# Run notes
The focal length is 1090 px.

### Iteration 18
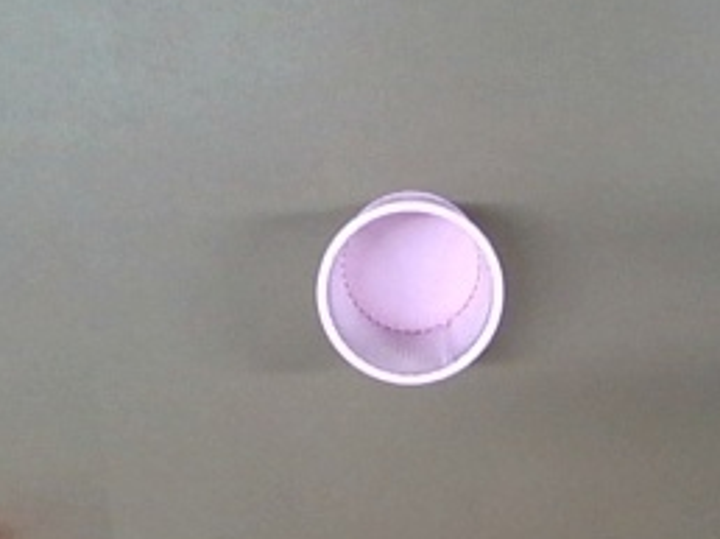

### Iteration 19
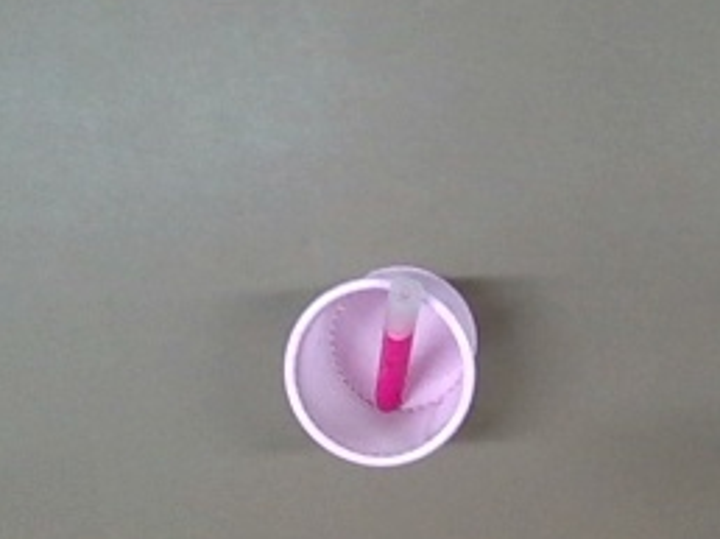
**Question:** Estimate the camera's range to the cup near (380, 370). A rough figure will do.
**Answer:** It's about 565 mm away.

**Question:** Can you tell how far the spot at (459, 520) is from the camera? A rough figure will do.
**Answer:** 607 mm from the camera.

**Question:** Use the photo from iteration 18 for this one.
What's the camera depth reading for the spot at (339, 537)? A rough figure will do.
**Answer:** I'd estimate 645 mm.

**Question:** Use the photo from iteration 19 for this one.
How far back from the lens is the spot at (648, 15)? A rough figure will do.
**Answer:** 568 mm, roughly.

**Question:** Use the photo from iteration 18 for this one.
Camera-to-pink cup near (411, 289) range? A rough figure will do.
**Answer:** It's about 609 mm away.

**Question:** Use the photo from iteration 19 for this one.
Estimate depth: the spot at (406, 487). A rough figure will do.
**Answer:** Approximately 610 mm.

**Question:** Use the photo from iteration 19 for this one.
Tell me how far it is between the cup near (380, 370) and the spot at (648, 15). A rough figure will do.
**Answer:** Roughly 234 mm in a straight line.

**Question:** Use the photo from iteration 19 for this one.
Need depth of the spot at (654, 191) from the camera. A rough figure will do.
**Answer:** Estimated at 575 mm.

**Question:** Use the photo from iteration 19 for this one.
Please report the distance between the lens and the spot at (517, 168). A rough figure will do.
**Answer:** 585 mm, roughly.

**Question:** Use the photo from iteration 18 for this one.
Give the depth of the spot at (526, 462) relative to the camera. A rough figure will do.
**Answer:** That's 632 mm.

